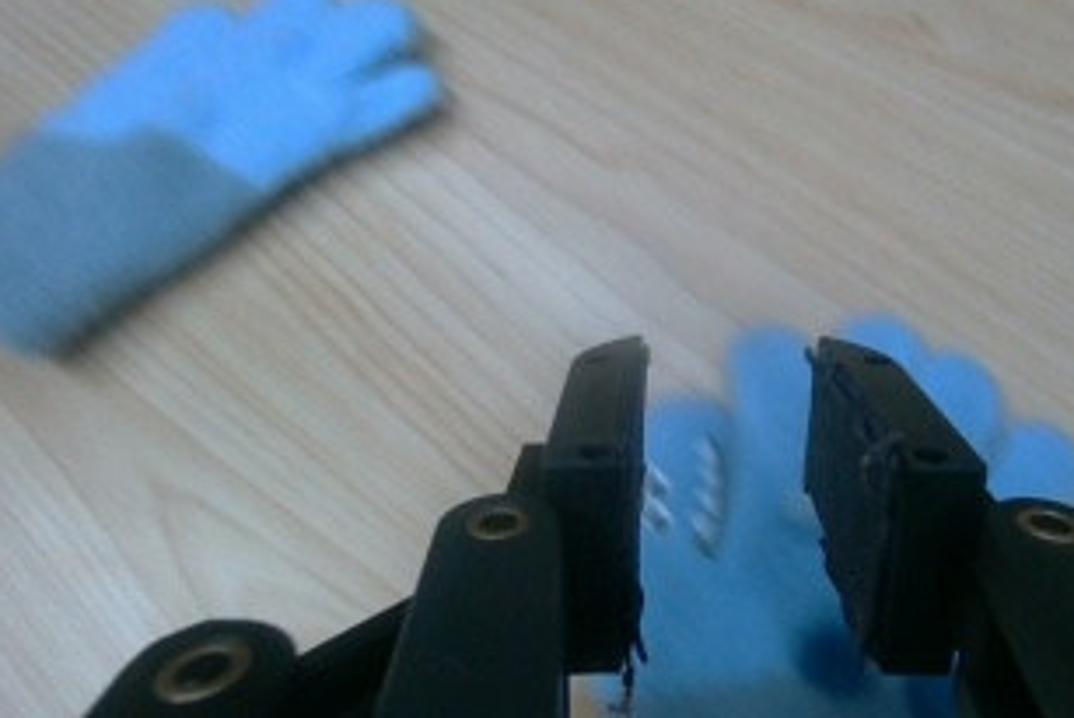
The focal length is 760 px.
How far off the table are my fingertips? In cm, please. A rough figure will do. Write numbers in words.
five centimetres
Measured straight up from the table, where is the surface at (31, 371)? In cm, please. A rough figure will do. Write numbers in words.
zero centimetres
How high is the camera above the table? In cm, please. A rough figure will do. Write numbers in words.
sixteen centimetres
